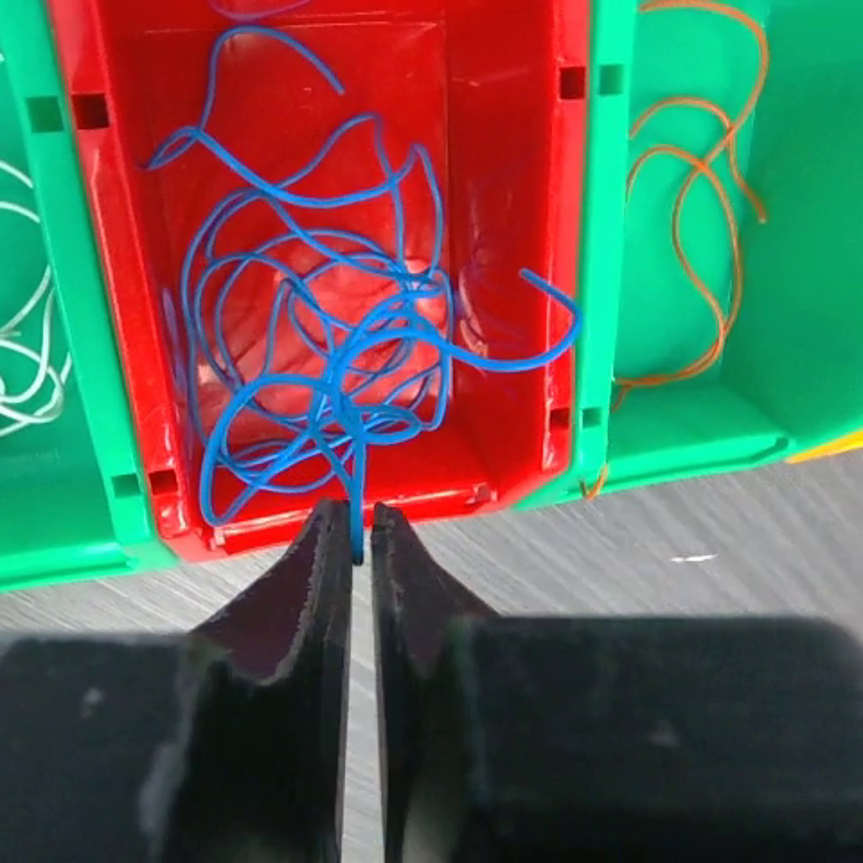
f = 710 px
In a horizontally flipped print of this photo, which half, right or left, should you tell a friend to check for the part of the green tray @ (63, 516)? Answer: right
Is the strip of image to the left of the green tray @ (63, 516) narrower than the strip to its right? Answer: yes
